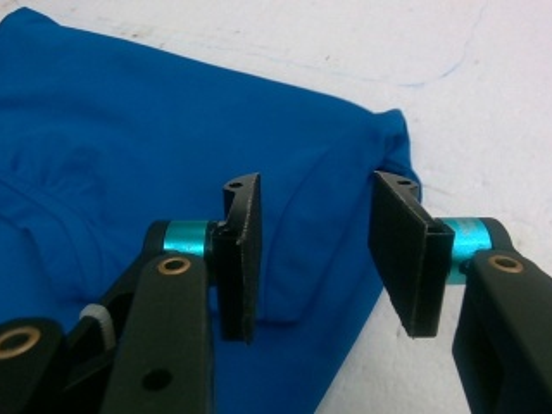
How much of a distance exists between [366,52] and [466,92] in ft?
0.218

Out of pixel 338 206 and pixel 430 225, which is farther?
pixel 338 206

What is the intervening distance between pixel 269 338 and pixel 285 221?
48mm

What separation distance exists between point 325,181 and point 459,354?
10.3 centimetres

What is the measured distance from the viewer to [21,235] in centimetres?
18.3

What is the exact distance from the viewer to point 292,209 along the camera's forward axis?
0.536 ft

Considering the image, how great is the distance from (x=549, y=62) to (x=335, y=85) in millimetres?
118

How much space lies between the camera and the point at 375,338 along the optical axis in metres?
0.134

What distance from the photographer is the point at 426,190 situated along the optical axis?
0.550 feet

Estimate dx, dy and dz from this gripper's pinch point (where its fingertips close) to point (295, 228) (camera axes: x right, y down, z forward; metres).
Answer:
(-0.001, 0.003, 0.046)

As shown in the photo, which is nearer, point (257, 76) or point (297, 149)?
point (297, 149)

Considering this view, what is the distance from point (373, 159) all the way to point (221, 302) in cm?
11.6

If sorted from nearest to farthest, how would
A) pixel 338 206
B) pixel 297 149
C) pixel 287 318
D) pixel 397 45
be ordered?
pixel 287 318, pixel 338 206, pixel 297 149, pixel 397 45

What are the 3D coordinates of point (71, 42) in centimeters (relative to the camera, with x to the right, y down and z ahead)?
(-14.6, -11.7, 26.6)

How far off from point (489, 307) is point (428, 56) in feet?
0.659

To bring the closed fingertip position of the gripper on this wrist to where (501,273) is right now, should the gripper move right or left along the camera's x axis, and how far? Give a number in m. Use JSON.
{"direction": "right", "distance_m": 0.031}

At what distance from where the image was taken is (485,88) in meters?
0.200

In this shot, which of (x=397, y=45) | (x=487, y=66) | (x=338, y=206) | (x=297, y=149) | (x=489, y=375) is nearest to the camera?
(x=489, y=375)

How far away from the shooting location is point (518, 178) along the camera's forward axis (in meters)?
0.164

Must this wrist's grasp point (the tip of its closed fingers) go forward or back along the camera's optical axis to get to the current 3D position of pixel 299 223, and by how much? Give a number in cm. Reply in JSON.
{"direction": "forward", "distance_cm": 4.8}

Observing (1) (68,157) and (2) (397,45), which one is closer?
(1) (68,157)

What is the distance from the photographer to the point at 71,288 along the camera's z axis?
16.0cm

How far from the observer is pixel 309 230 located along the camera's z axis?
158mm

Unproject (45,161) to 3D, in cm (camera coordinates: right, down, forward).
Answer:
(-12.8, -2.5, 20.8)

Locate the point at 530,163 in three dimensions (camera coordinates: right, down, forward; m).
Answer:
(0.115, -0.020, 0.168)

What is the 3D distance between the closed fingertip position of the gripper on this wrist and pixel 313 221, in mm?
49

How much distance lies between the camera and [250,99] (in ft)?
0.700
